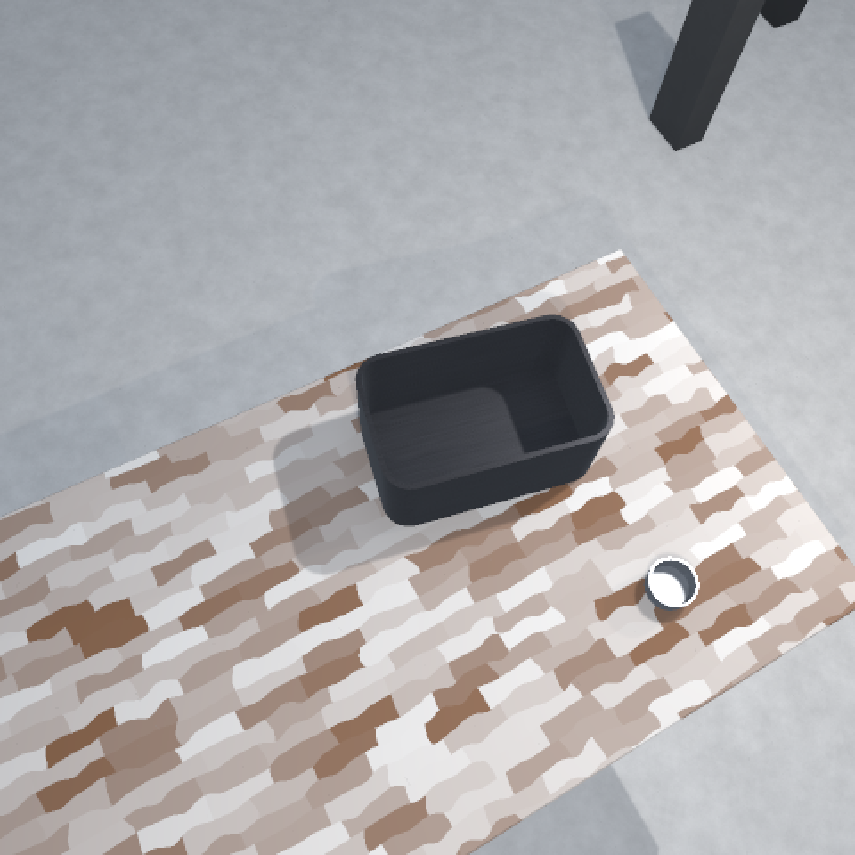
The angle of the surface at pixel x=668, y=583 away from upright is 90°.
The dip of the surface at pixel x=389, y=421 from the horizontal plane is 0°.
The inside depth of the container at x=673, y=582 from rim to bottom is 0.026m.
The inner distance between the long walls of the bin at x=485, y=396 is 0.181m.
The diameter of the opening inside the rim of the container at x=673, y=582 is 0.062m.
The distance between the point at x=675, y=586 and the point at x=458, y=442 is 0.365m.
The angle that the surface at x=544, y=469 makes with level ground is 90°.
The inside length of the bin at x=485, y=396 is 0.298m.
